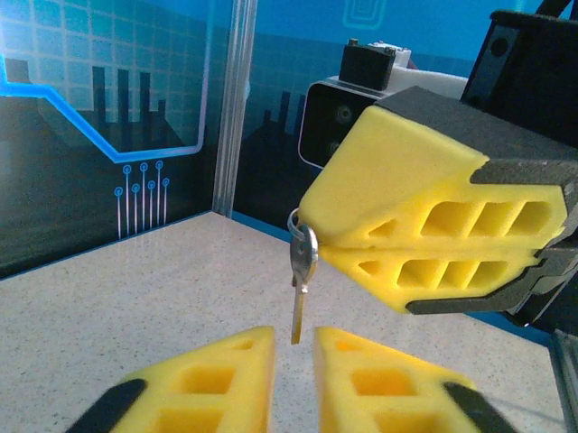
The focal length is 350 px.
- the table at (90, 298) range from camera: 48 cm.
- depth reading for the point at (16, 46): 44 cm.
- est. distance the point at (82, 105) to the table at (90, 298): 29 cm.
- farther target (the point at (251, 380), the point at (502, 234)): The point at (502, 234).
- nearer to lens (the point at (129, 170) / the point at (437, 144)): The point at (437, 144).
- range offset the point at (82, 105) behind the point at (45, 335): 13 cm.
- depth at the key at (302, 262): 8 cm.
